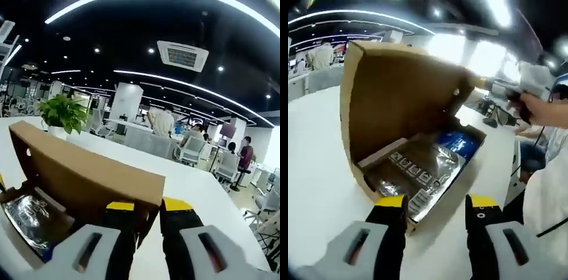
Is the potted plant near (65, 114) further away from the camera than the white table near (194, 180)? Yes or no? no
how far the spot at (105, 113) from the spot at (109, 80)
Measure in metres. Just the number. 1.70
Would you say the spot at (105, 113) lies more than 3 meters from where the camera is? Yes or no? yes
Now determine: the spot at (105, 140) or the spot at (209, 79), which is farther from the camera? spot at (209, 79)
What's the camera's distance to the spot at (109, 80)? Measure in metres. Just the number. 5.46
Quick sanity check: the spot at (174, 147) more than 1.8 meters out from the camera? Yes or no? yes
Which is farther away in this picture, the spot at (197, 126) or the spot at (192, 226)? spot at (197, 126)
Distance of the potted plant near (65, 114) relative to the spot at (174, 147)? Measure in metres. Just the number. 2.77
